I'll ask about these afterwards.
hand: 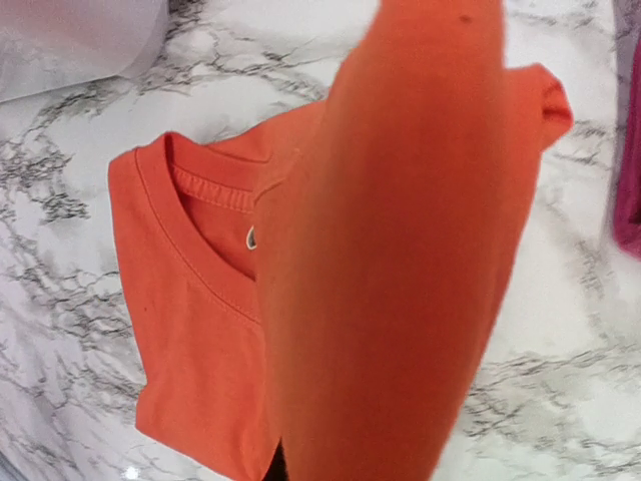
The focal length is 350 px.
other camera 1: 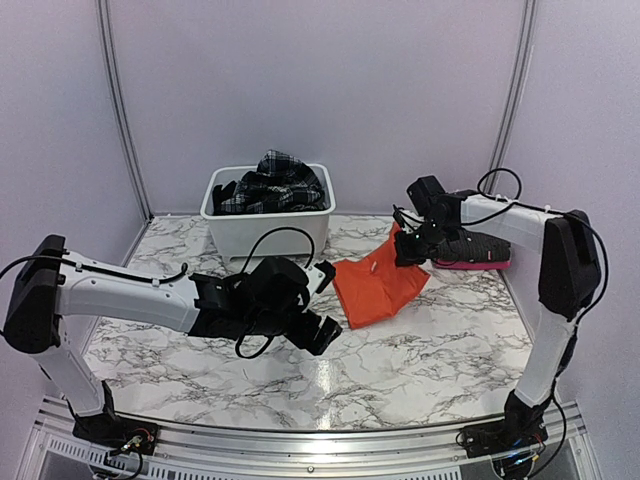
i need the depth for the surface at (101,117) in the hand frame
22.4 cm.
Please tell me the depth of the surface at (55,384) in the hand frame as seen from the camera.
24.2 cm.
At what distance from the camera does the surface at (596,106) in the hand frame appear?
15.5 cm.
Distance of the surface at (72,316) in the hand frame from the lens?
23.2 cm.
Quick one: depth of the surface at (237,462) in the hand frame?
18.3 cm.
